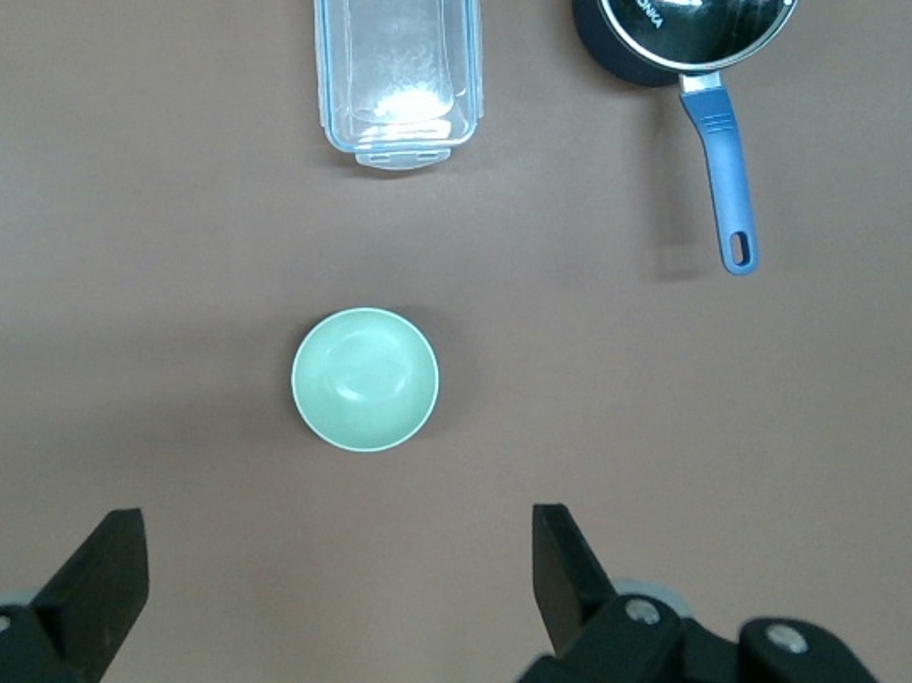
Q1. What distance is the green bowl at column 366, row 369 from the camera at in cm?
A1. roughly 64.6 cm

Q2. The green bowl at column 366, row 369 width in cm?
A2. roughly 13.9 cm

